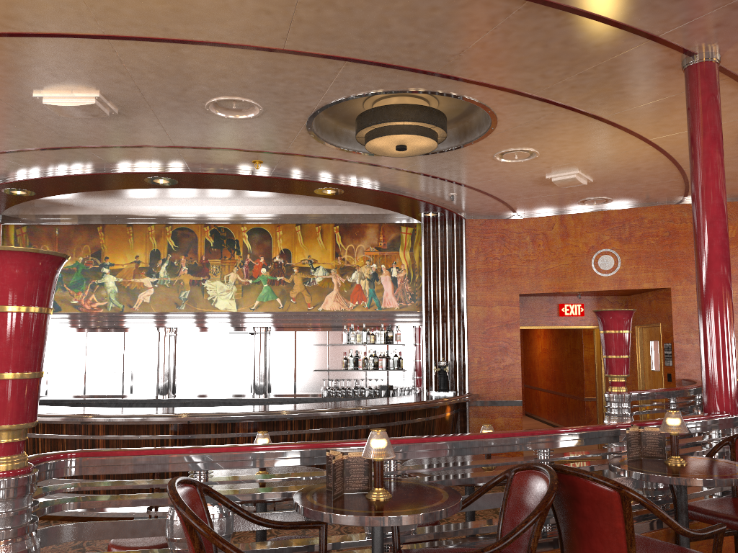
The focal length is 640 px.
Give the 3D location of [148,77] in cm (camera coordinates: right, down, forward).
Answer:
(-157, -148, 455)

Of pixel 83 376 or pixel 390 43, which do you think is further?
pixel 83 376

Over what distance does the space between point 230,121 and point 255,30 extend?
5.34 feet

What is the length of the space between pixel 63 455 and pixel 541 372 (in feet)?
42.6

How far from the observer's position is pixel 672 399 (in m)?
6.30

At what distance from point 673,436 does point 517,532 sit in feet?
4.27

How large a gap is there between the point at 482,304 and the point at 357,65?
546 centimetres

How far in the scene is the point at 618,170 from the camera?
22.9ft

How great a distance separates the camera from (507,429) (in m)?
9.06

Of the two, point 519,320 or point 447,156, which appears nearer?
point 447,156

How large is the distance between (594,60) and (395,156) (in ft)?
6.74

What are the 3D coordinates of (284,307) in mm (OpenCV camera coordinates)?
(-1257, 323, 9490)

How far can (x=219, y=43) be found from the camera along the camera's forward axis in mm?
4036

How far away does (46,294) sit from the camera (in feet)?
7.46

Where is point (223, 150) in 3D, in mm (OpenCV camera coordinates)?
(-1415, -1313, 6198)

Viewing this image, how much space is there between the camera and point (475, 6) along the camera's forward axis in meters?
3.62

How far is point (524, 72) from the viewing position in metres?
4.50

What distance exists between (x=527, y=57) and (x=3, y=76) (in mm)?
3648

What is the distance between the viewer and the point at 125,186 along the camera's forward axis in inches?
289

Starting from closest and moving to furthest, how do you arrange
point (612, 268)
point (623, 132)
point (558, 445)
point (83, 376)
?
point (558, 445) < point (623, 132) < point (612, 268) < point (83, 376)

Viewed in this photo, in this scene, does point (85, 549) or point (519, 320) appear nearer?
point (85, 549)

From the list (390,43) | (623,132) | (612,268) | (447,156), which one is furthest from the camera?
(612,268)

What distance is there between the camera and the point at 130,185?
7.28m
